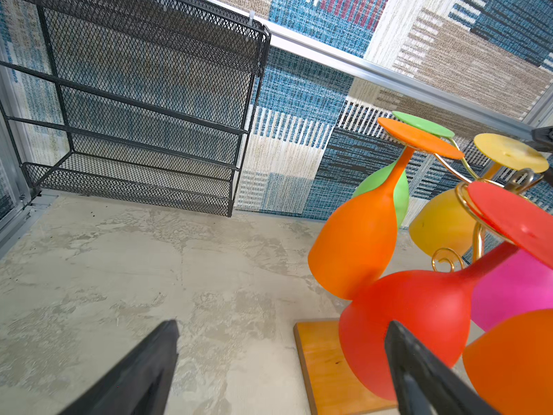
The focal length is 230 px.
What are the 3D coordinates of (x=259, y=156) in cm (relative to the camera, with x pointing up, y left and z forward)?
(11.9, 4.3, 58.0)

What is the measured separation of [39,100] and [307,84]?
0.514m

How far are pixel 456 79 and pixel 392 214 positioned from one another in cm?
53.9

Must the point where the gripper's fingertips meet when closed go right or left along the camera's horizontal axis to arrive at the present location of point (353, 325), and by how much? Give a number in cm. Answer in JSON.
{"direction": "right", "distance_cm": 7.1}

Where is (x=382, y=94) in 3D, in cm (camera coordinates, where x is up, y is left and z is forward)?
(25.2, -25.3, 54.2)

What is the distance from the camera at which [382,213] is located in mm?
227

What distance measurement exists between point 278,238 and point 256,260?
0.307 feet

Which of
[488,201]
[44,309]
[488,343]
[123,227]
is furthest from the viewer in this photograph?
[123,227]

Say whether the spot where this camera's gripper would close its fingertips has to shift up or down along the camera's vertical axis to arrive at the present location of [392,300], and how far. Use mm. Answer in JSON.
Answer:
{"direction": "down", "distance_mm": 22}

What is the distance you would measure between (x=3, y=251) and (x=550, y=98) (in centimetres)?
123.6

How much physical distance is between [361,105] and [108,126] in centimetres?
54.7

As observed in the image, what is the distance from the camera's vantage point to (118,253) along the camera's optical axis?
0.427 metres

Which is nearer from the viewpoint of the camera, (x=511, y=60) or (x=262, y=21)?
(x=262, y=21)

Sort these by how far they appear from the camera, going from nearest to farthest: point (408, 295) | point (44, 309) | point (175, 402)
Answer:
1. point (408, 295)
2. point (175, 402)
3. point (44, 309)

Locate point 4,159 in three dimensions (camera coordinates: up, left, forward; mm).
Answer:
(84, 515, 444)

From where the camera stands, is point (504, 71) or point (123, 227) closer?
point (123, 227)

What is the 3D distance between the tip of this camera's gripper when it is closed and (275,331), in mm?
336

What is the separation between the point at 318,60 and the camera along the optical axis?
415 mm

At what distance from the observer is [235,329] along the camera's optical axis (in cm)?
38.2

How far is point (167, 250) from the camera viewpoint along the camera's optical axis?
46.0cm

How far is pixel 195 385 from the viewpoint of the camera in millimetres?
314

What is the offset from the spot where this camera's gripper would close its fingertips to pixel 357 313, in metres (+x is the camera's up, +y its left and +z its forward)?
(-0.043, -0.075, 0.122)

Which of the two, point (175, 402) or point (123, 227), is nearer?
point (175, 402)

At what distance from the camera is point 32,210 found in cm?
46.0

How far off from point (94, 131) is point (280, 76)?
374 mm

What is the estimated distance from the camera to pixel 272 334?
1.286ft

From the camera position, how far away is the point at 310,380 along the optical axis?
1.101ft
